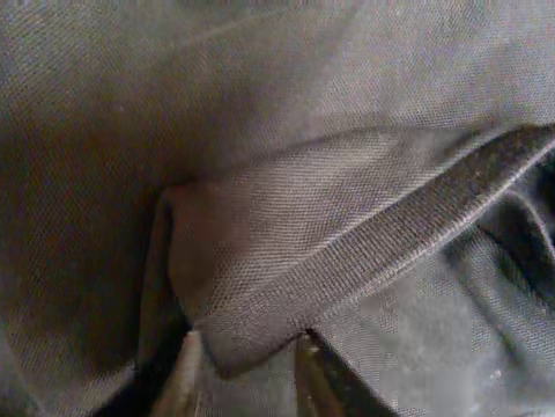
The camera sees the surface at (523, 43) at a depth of 11.6 cm.
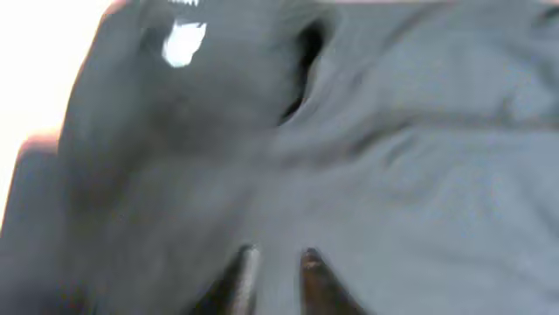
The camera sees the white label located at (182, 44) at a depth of 18.0 cm.
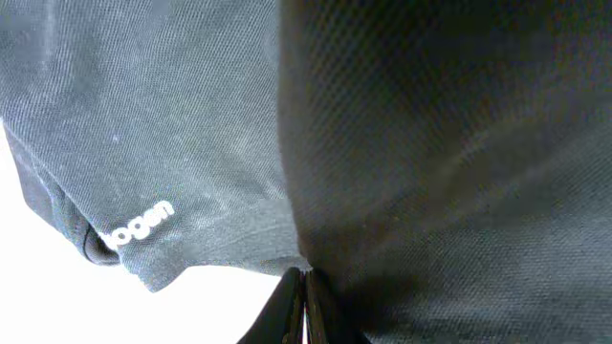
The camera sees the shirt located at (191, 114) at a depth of 11.9 cm.
